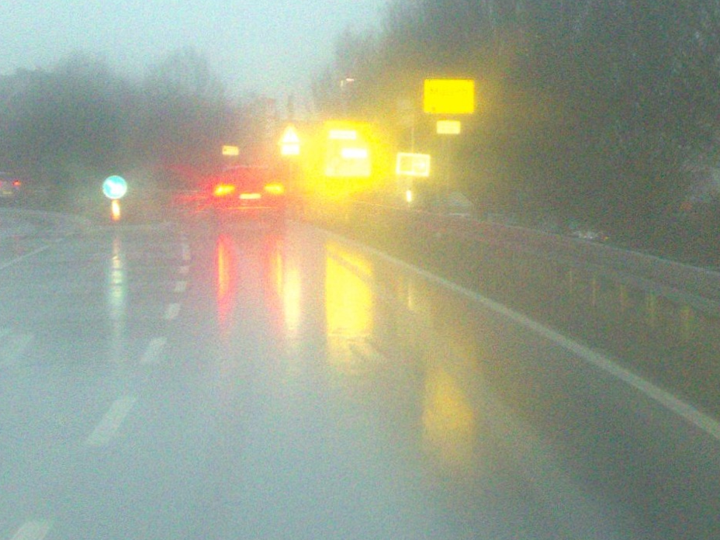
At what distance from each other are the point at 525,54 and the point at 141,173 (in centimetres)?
2300

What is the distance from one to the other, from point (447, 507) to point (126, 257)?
2285 cm

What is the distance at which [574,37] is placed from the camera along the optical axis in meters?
48.2

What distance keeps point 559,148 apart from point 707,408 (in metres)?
32.0

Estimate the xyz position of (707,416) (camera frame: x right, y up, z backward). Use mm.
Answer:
(2082, -870, -15989)

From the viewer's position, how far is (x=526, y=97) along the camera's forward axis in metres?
48.3

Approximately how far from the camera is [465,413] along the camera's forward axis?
159 ft

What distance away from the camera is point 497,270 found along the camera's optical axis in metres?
48.6

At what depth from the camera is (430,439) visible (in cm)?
4856

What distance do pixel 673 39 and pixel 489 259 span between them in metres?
15.7

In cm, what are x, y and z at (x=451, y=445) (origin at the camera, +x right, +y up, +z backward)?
(168, -318, -4857)

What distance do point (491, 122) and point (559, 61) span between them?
4.65m

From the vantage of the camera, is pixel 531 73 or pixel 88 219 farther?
pixel 88 219

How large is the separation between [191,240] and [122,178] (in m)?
2.43

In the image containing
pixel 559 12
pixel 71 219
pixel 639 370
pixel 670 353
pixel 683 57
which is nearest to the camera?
pixel 639 370

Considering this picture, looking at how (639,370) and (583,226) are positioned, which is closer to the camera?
(639,370)

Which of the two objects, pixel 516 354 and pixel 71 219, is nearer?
pixel 516 354

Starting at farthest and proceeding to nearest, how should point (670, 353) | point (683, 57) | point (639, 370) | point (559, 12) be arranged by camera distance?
1. point (559, 12)
2. point (683, 57)
3. point (670, 353)
4. point (639, 370)

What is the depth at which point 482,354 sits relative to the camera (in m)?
48.6

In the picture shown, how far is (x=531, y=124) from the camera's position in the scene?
48325mm

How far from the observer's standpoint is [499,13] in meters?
48.2

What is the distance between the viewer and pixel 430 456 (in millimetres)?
48527

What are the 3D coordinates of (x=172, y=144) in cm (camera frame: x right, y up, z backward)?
(-492, 327, -6959)
